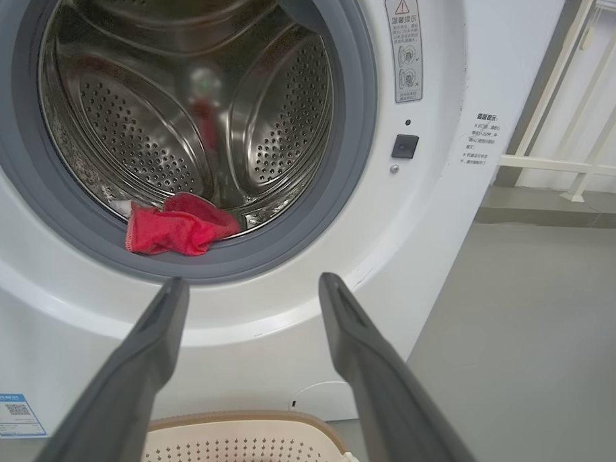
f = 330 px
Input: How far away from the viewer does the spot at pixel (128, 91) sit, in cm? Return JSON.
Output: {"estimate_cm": 55.7}
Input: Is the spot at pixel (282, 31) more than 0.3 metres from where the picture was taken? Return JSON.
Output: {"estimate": true}
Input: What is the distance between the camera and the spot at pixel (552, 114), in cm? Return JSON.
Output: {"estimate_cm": 159.2}
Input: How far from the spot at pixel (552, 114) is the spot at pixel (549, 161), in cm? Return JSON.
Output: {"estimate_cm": 20.8}
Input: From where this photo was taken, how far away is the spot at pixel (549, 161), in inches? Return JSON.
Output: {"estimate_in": 62.3}
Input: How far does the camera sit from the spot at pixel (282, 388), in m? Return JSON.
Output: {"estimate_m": 0.449}
